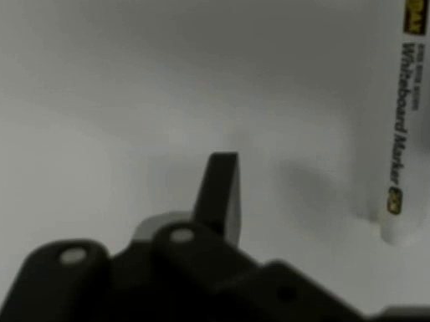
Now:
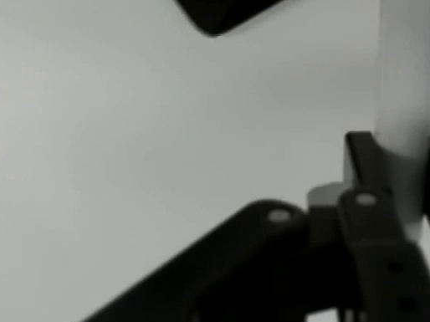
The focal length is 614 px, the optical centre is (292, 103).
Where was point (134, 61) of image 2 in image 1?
out of view
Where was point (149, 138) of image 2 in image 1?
out of view
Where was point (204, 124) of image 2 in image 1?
out of view
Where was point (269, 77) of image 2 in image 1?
out of view
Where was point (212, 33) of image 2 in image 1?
out of view
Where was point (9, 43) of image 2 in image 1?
out of view
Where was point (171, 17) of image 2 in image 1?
out of view
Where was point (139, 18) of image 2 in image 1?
out of view
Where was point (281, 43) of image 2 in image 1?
out of view
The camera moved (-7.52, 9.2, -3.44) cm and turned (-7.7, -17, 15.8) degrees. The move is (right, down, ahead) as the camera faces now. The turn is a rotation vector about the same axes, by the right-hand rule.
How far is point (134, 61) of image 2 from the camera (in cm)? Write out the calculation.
In image 1: out of view, so can't triangulate
Depth by eye ≈ 30.7 cm
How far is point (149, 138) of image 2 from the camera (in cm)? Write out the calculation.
In image 1: out of view, so can't triangulate
Depth by eye ≈ 33.1 cm
